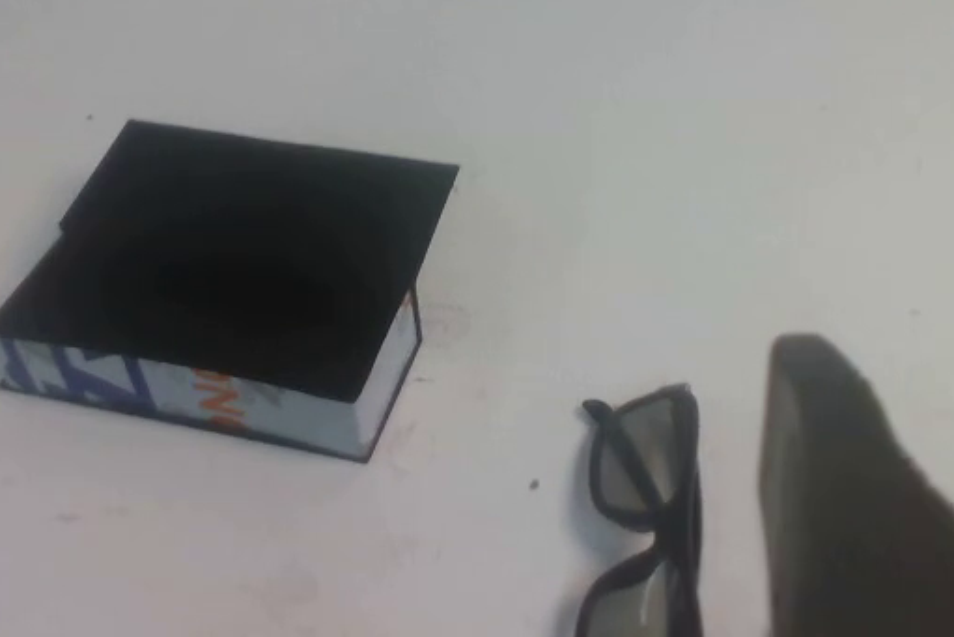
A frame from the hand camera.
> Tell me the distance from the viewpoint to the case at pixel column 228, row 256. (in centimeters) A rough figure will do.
48 cm
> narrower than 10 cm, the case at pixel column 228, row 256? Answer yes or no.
no
